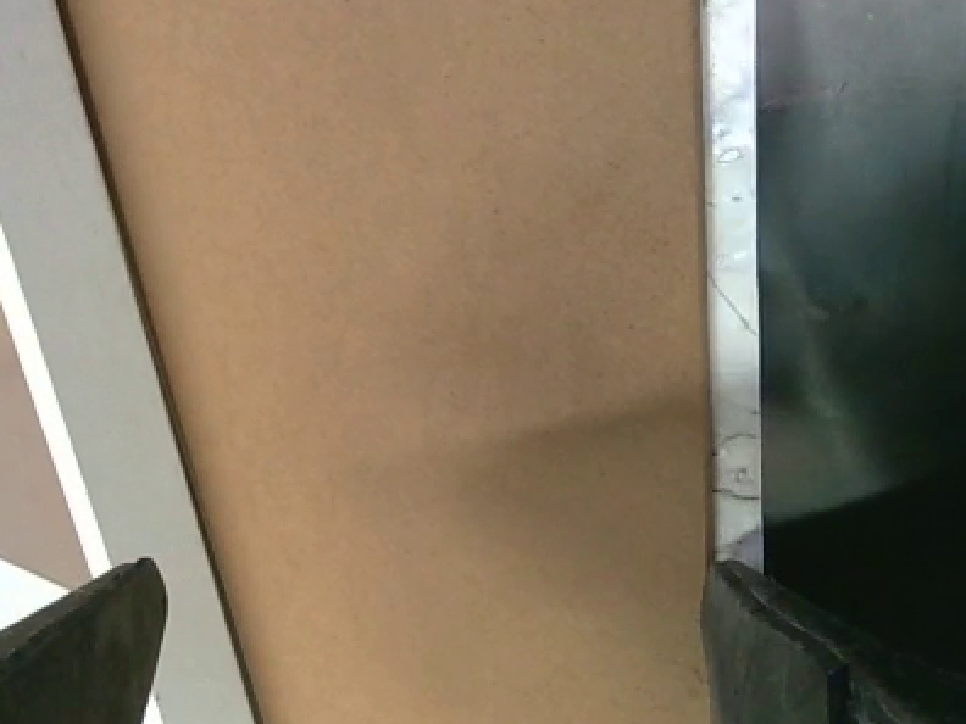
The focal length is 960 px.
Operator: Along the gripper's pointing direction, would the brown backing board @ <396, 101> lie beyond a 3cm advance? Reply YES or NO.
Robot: YES
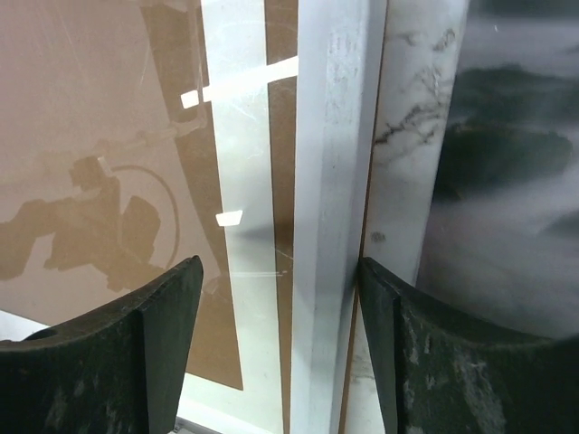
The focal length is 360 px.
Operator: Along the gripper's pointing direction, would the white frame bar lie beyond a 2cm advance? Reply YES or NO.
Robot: YES
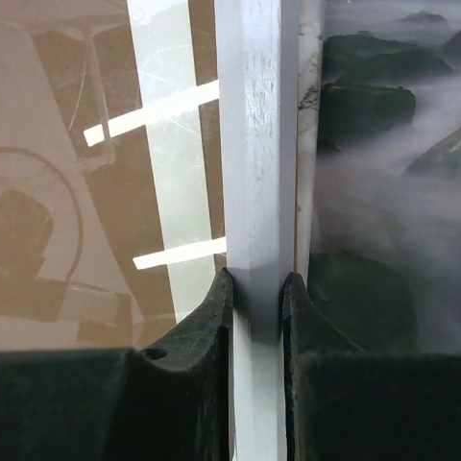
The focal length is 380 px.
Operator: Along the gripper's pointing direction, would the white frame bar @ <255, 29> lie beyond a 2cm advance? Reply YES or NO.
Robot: YES
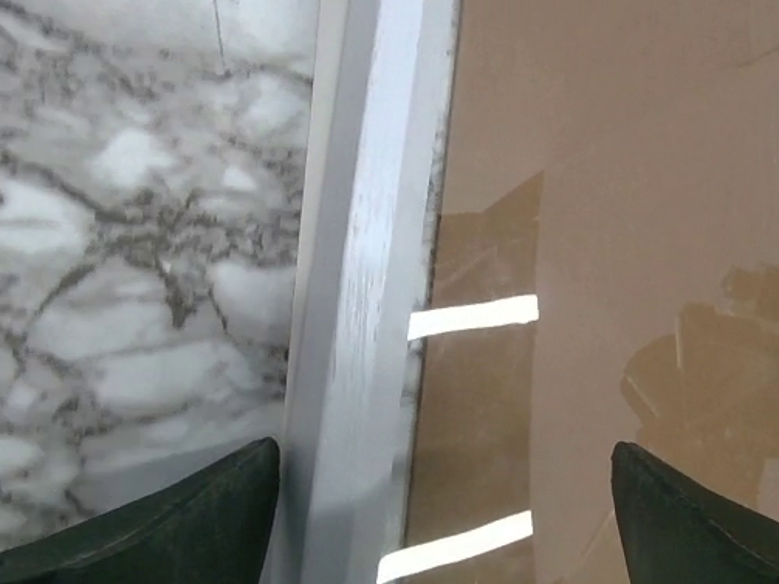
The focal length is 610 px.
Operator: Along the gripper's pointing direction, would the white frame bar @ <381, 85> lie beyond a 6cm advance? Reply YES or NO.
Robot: YES
